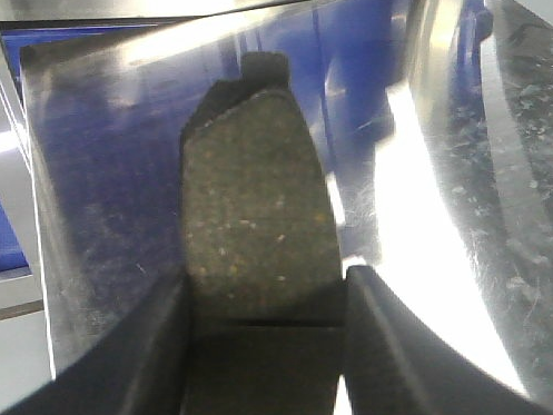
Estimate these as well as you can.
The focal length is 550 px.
> Say the depth of point (141,391). Measure in inches. Tell me briefly.
Point (141,391) sits 3.0 in from the camera.
> Please determine whether point (415,228) is closer to the camera than point (436,140). Reply YES or NO.
YES.
> For this image, determine the depth of point (144,105). Measure in inches. Tell me briefly.
The estimated depth of point (144,105) from the camera is 20.4 in.
> How far away from the viewer does point (286,75) sit? Measure in inches. Tell me briefly.
Looking through the camera, point (286,75) is about 4.5 in away.
